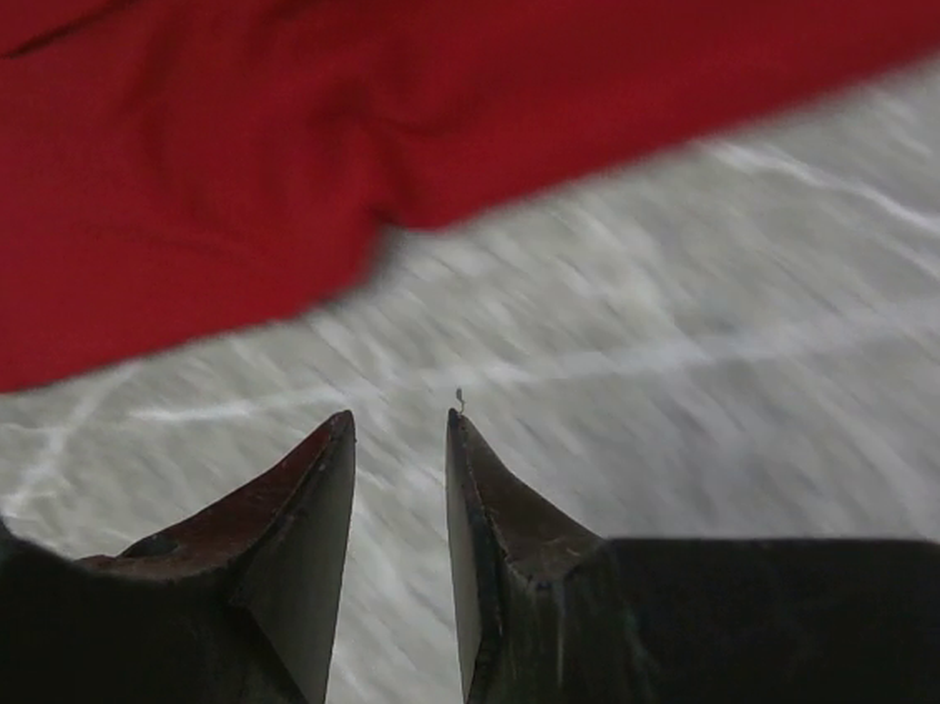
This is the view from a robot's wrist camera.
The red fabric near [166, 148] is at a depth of 24.9 cm.
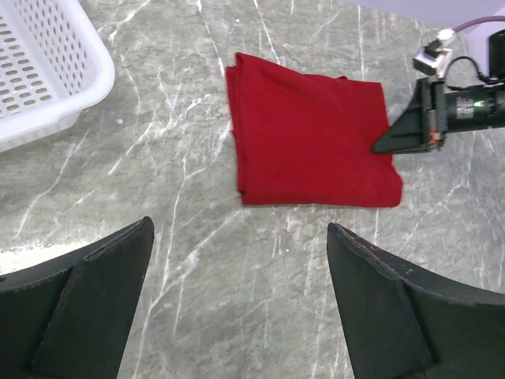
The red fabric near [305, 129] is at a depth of 45.1 cm.
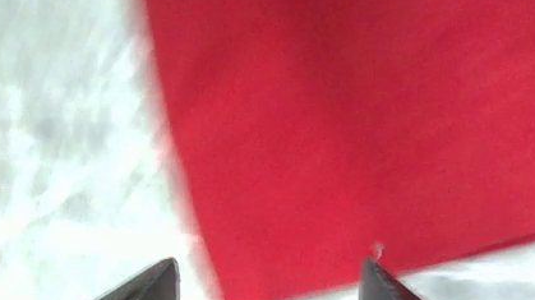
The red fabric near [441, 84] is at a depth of 22.3 cm.
